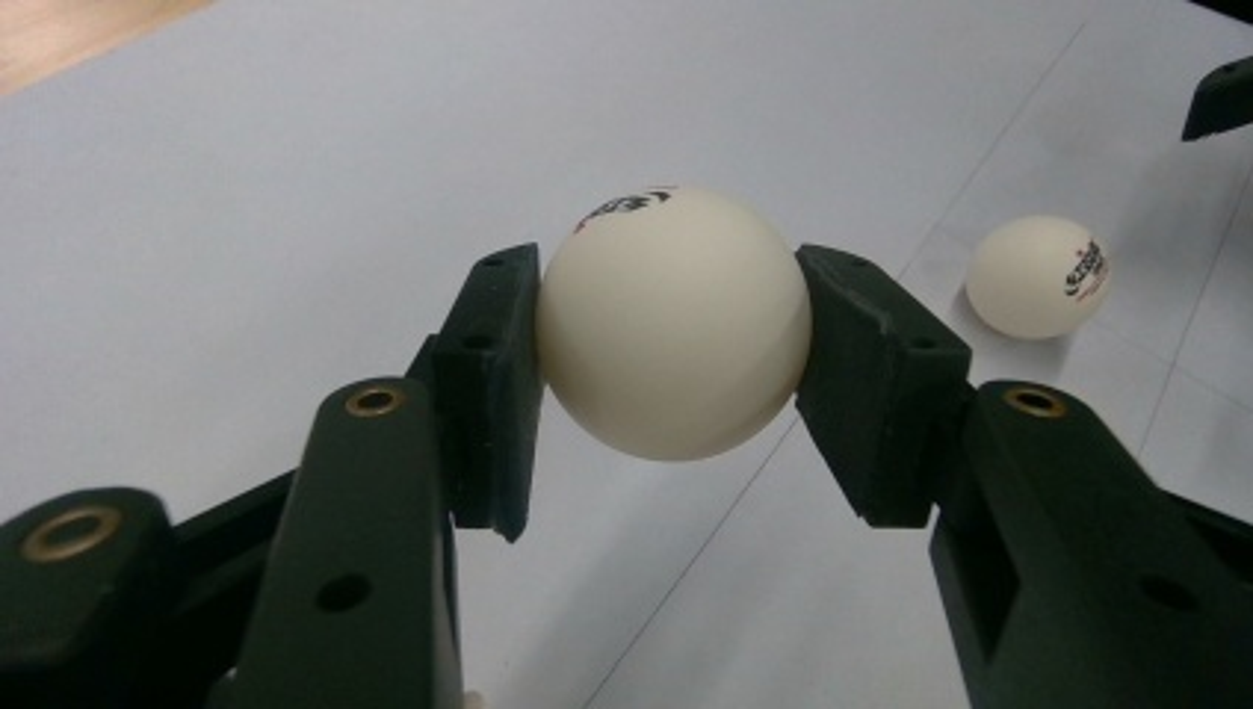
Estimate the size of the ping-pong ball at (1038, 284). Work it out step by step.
Real span ≈ 3.8 cm
Edges: (1038, 217), (1038, 338)
Span in pixels = 338 - 217 = 121 px
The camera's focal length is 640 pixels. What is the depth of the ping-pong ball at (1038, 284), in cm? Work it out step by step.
Depth = focal length × real span / span in pixels = 640 × 3.8 / 121 = 20.1 cm
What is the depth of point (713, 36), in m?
0.296
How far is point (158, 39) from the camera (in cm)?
26.4
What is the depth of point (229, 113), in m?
0.245
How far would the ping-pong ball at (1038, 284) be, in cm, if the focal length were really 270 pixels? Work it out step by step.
Depth = focal length × real span / span in pixels = 270 × 3.8 / 121 = 8.5 cm
